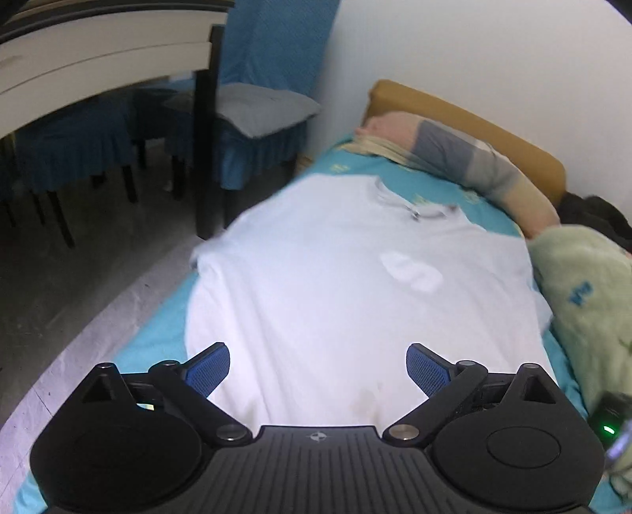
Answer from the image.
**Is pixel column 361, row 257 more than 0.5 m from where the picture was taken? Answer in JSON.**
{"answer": false}

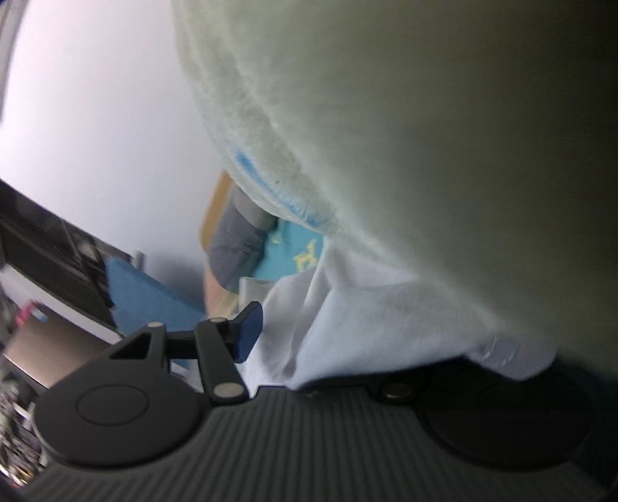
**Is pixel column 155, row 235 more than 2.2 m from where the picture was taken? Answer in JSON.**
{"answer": false}

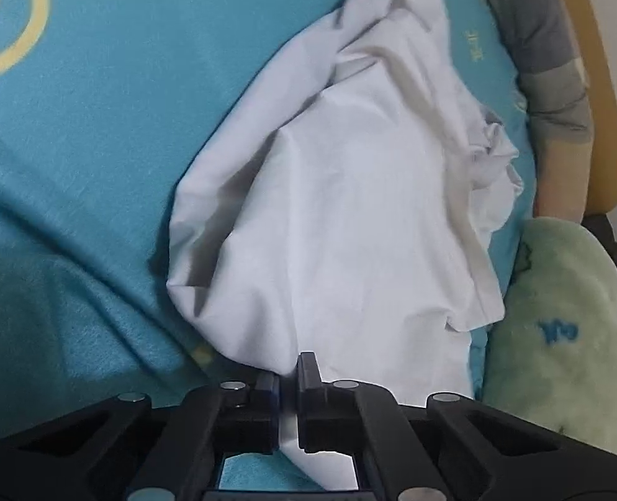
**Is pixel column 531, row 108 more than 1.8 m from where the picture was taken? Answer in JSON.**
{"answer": false}

